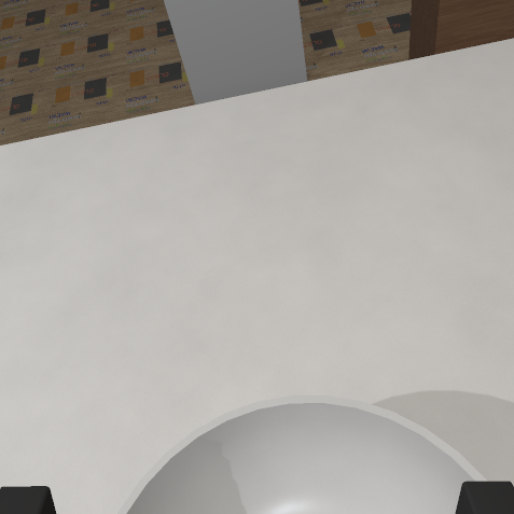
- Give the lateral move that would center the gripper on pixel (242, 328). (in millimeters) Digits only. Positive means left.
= 5
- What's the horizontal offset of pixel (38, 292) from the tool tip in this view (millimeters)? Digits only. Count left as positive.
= 116
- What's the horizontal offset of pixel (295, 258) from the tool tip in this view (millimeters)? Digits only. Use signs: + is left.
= -22
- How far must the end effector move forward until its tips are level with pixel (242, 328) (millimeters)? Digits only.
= 163
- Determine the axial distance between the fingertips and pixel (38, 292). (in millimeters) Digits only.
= 200
